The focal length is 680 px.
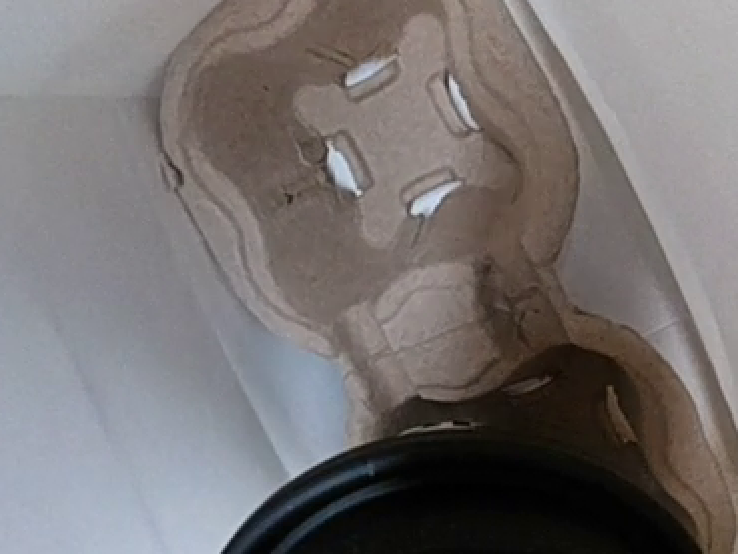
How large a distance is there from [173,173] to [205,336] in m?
0.06

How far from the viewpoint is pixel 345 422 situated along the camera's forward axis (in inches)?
8.87

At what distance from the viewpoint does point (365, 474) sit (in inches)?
3.68

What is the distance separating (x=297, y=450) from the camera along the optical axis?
22.1 centimetres

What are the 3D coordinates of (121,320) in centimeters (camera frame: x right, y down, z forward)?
(-7.9, 1.3, 20.8)

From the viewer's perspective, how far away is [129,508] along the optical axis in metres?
0.20

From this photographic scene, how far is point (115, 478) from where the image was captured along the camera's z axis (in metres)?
0.20

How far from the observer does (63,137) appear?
20.9cm

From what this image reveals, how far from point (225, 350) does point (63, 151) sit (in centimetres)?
8.6

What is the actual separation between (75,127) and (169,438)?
0.350ft

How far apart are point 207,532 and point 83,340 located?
73 mm

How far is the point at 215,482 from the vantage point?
210mm

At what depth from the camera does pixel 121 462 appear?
7.82 inches

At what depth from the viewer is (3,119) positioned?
20.1 cm

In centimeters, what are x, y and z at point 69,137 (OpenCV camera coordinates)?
(-10.0, -4.7, 21.0)

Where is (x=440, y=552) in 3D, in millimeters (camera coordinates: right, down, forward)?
(8, 34, 79)
